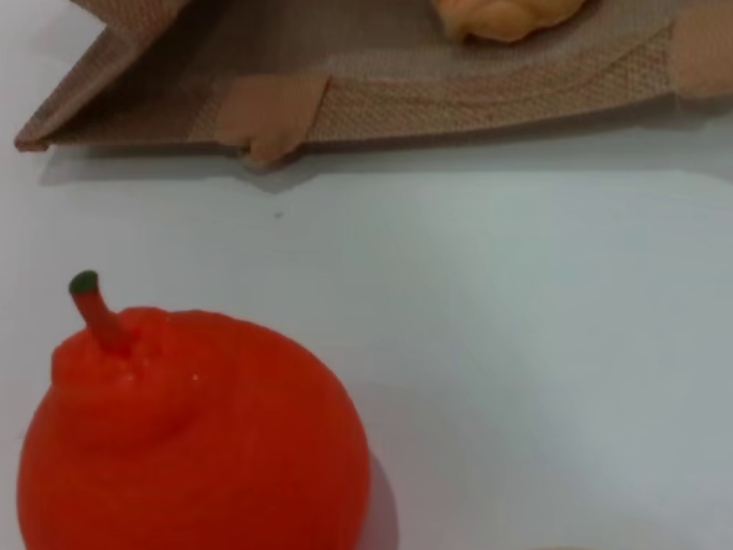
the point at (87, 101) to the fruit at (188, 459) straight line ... 0.232 metres
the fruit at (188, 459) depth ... 0.203 metres
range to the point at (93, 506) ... 0.206 metres
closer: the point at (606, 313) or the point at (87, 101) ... the point at (606, 313)
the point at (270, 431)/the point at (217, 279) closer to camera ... the point at (270, 431)
